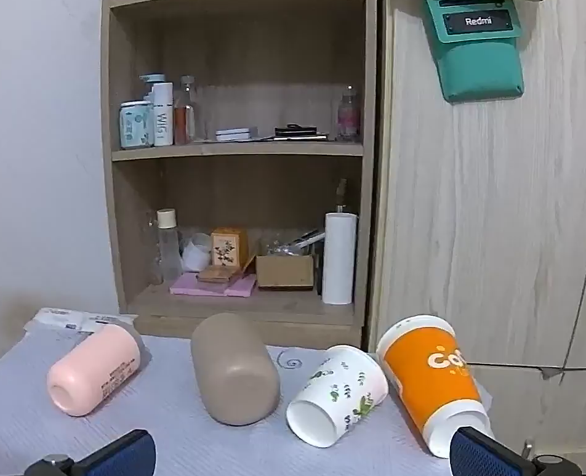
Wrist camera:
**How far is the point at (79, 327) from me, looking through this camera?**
Close to 1025 millimeters.

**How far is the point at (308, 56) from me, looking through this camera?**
Close to 970 millimeters.

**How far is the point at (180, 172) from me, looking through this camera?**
Close to 1064 millimeters.

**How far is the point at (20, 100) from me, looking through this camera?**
Close to 1122 millimeters.

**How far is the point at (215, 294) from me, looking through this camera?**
Close to 911 millimeters.

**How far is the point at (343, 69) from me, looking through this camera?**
Close to 968 millimeters.

